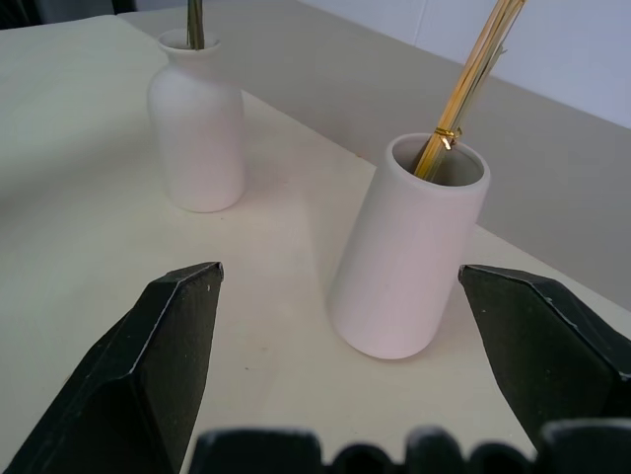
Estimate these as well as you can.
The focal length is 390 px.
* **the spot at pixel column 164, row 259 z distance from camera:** 314 millimetres
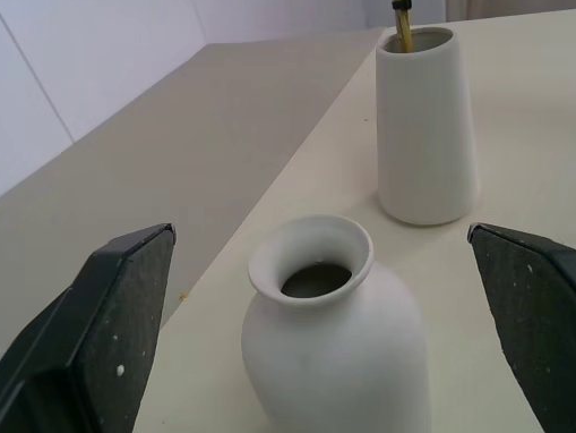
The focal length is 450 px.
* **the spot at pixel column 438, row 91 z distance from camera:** 293 millimetres
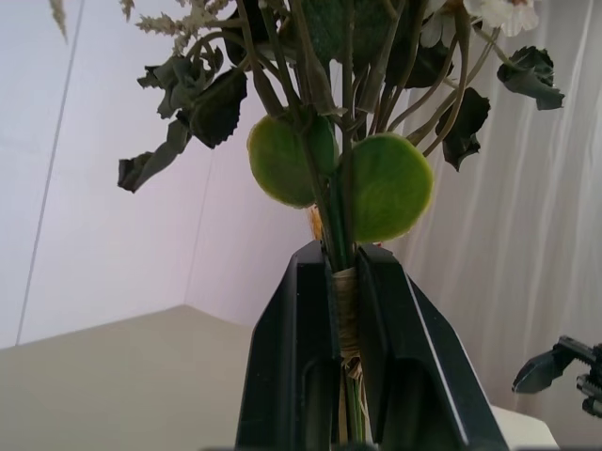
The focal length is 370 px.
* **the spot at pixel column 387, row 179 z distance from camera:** 85 millimetres
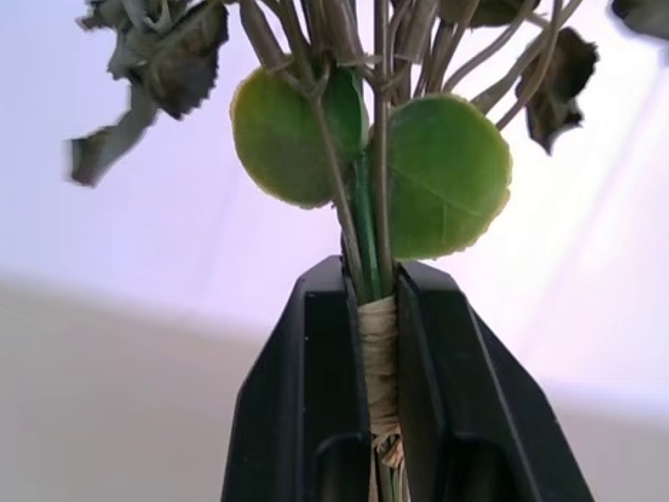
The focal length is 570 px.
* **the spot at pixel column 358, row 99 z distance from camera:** 90 millimetres
